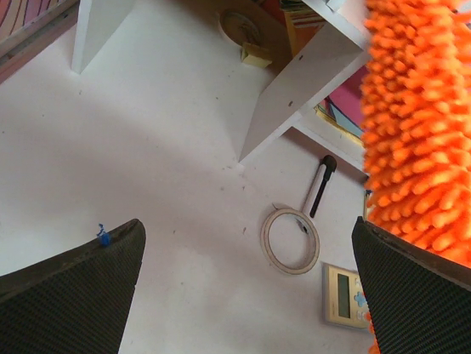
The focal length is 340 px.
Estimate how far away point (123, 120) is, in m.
0.419
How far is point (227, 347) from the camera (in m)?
0.374
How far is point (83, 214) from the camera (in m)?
0.351
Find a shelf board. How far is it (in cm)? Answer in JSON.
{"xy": [316, 128], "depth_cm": 41.5}
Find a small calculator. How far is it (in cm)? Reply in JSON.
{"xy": [345, 303], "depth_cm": 47.0}
